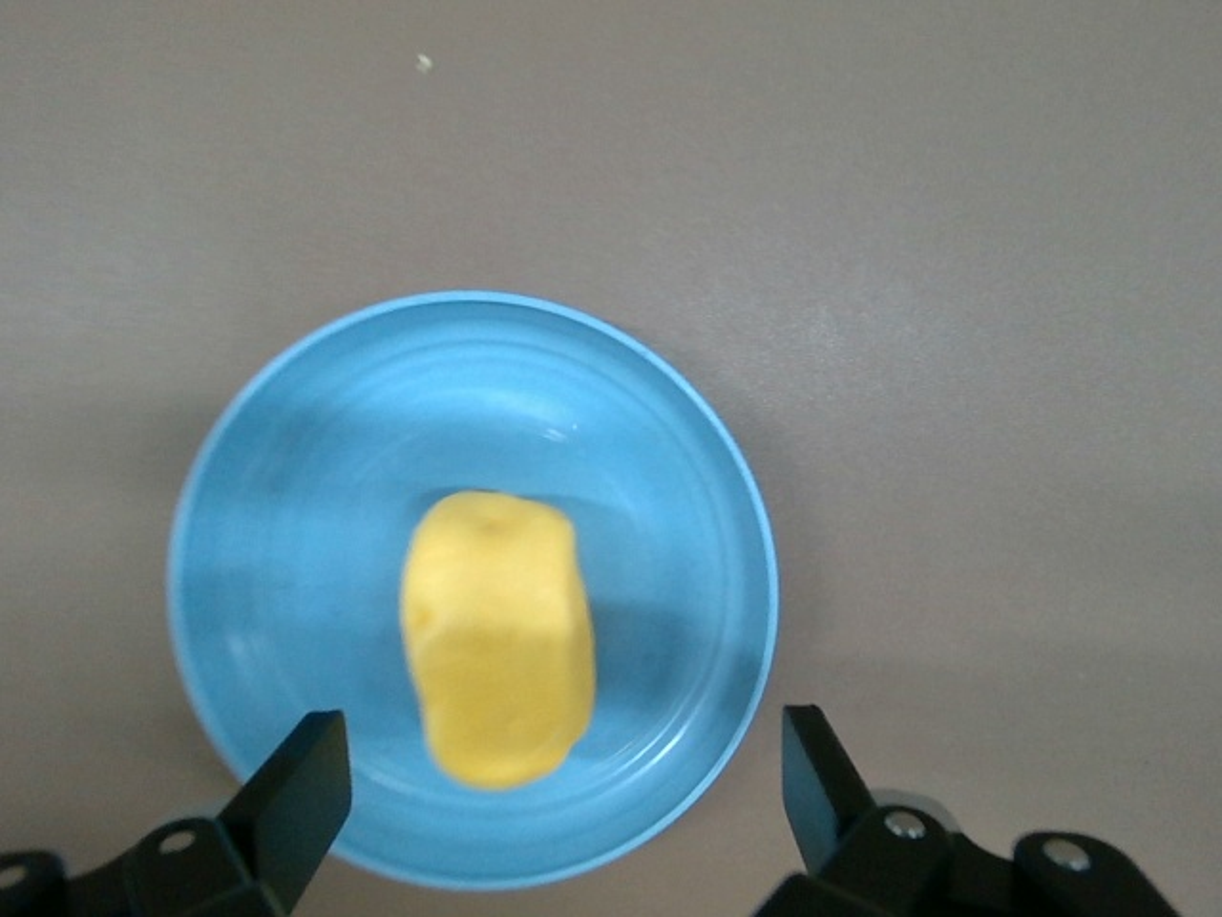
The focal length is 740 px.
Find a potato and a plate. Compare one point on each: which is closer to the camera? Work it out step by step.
Potato: at (497, 637), depth ≈ 21.7 cm
Plate: at (287, 574), depth ≈ 25.7 cm
Compare the depths: 21.7 < 25.7
Closer: potato
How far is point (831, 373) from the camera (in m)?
0.26
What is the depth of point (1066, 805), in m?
0.27
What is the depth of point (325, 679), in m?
0.26
